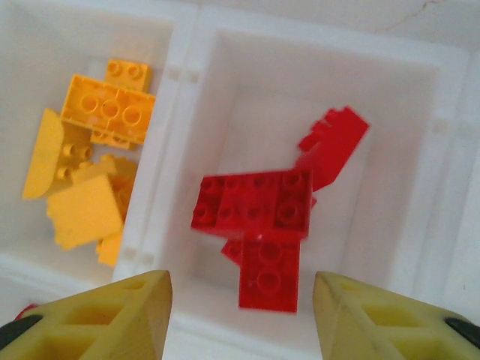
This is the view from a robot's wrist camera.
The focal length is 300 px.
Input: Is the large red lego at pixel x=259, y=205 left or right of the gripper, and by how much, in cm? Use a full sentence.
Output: To be in line with the large red lego at pixel x=259, y=205, the fingertips should slide 0.8 cm to the right.
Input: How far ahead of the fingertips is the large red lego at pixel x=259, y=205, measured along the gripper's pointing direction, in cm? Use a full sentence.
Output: In the gripper's forward direction, the gap from the tips to the large red lego at pixel x=259, y=205 measures 5.1 cm.
